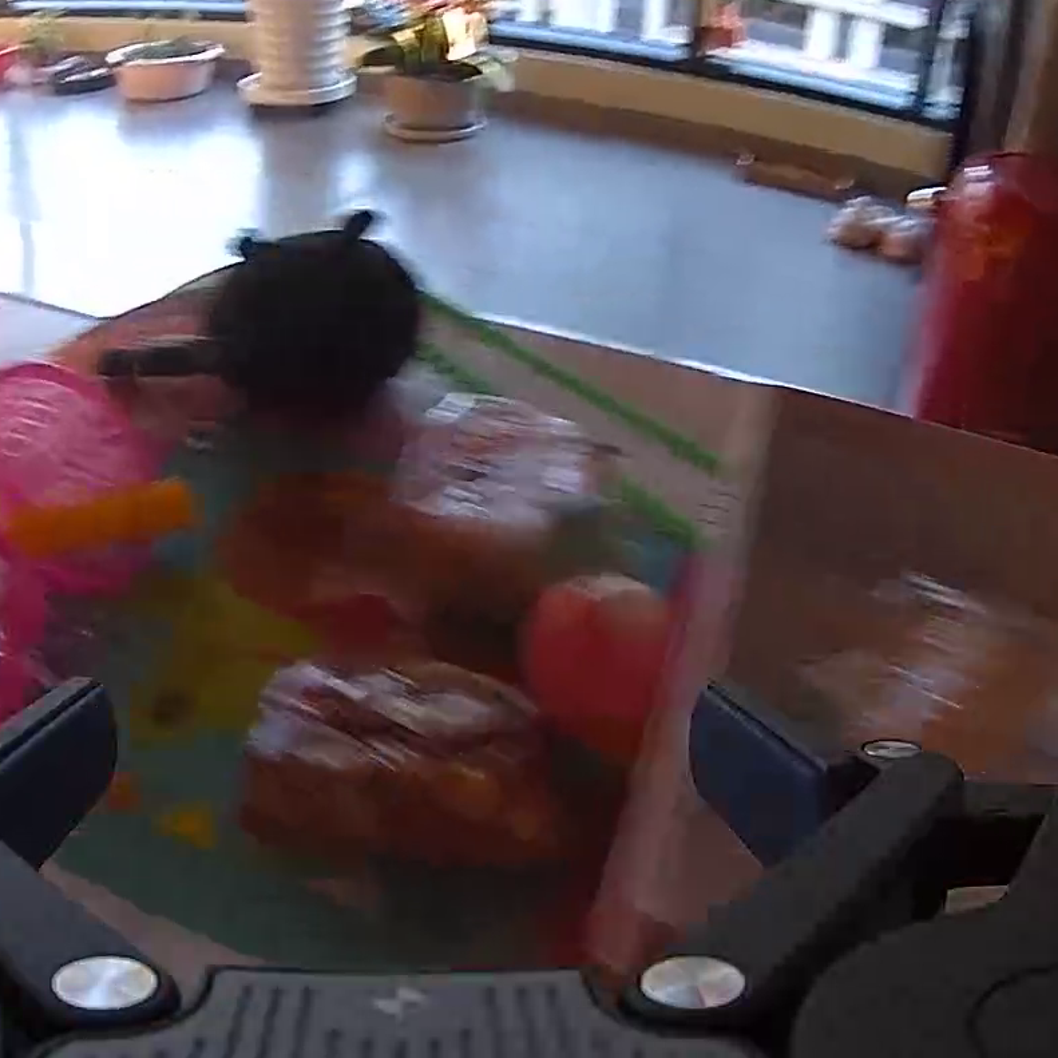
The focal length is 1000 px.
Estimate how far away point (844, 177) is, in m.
2.33
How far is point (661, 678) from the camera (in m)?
0.23
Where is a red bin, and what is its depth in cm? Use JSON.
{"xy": [1055, 289], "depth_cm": 67.4}
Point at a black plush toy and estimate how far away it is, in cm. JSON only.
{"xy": [313, 321], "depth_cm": 37.0}
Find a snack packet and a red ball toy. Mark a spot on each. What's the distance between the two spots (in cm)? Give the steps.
Snack packet: pixel (400, 756), depth ≈ 24.1 cm
Red ball toy: pixel (607, 637), depth ≈ 23.3 cm
Offset in the image plane ≈ 5.9 cm
Depth offset = 24.1 - 23.3 = 0.8 cm
Straight-line distance = sqrt(offset in the image plane^2 + depth offset^2) = sqrt(5.9^2 + 0.8^2) = 6.0 cm
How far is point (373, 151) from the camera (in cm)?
244.2
